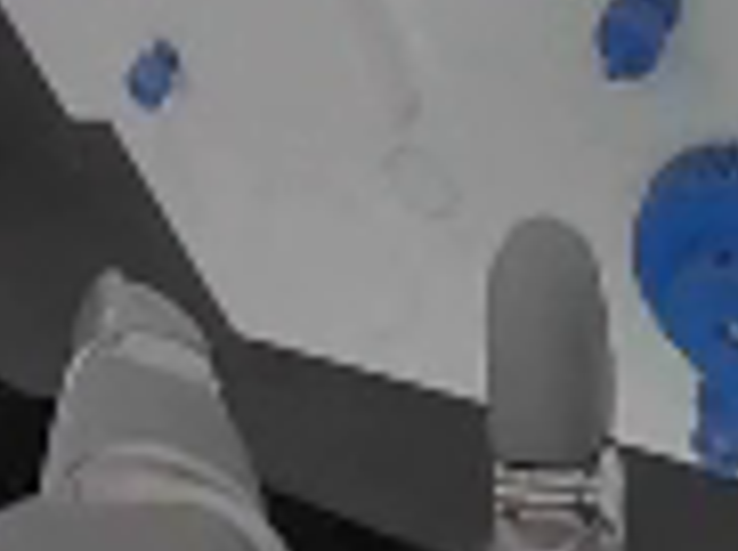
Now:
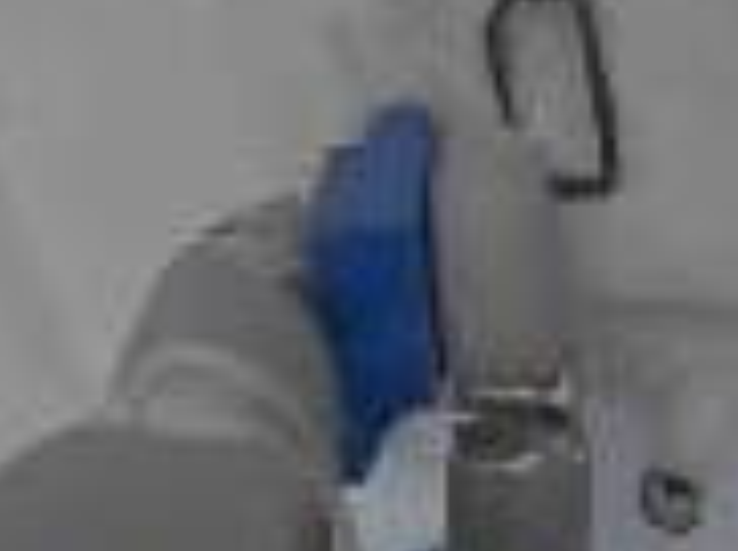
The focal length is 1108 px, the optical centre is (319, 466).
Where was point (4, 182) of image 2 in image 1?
out of view
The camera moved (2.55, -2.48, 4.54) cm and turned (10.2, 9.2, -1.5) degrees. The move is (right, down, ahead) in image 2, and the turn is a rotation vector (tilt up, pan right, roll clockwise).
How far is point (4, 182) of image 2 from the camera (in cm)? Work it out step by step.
Match in image 1: out of view, so can't triangulate
Depth: about 20.4 cm
